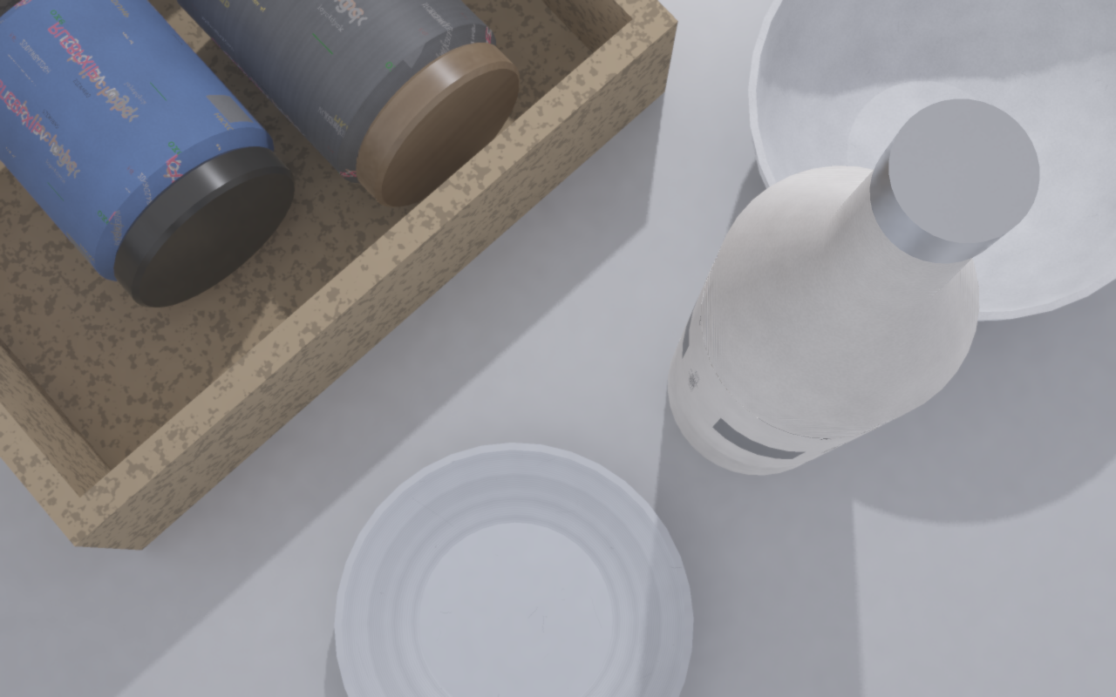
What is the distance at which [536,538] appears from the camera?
543 mm

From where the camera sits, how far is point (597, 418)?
55.5 cm

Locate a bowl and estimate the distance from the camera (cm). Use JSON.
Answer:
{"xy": [942, 50], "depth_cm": 57.3}

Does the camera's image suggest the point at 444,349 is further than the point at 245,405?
Yes

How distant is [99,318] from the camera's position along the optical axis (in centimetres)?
56.2

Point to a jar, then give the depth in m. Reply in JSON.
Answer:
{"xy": [135, 146], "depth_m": 0.484}

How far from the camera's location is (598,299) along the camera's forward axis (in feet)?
1.850

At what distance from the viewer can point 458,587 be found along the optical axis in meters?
0.540

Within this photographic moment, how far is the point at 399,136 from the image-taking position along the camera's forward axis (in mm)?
488

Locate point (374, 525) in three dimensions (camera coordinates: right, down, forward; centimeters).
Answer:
(-7.4, 7.2, 52.6)

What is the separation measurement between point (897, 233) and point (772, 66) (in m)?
0.281

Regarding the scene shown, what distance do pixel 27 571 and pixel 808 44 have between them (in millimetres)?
397

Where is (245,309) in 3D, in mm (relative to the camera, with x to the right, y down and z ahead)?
(-135, -17, 562)

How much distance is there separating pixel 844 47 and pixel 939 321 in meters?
0.263

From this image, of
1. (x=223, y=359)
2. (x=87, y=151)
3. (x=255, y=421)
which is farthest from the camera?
(x=223, y=359)

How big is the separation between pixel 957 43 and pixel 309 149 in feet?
0.943

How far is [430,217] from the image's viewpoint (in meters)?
0.493

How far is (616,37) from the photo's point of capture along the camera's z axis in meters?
0.505

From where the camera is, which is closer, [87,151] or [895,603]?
[87,151]
